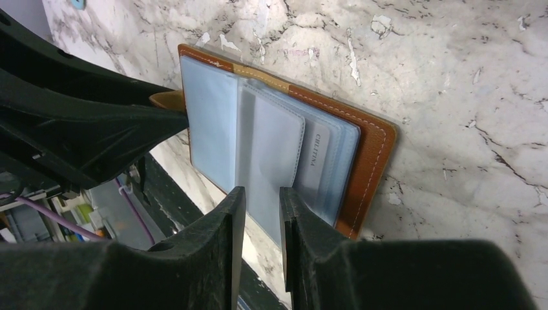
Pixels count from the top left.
Which object, the spot at pixel column 327, row 167 or the spot at pixel column 406, row 94, has more distance to the camera?
In terms of distance to the camera, between the spot at pixel column 327, row 167 and the spot at pixel column 406, row 94 the larger belongs to the spot at pixel column 327, row 167.
What is the true 3D distance from the spot at pixel column 386, row 174 to the spot at pixel column 496, row 93?
A string stretched from the spot at pixel column 386, row 174 to the spot at pixel column 496, row 93 would measure 5.0 centimeters.
Please estimate how far the spot at pixel column 406, row 94 lies from the spot at pixel column 28, row 110.
The actual distance between the spot at pixel column 406, row 94 and the spot at pixel column 28, row 110 is close to 17.9 centimeters.
Work out how far the spot at pixel column 28, row 110 is from the camera's viewpoint.
The distance from the camera to the spot at pixel column 28, row 110 is 14.0 centimeters.
Determine whether the spot at pixel column 413, row 90 is positioned at a distance of less than 5 centimeters from the camera. Write 1 for yes and 0 for no.
0
How far is the spot at pixel column 368, row 46 to the spot at pixel column 413, row 90?
In the real scene, the spot at pixel column 368, row 46 and the spot at pixel column 413, row 90 are separated by 2.5 centimeters, point to point.
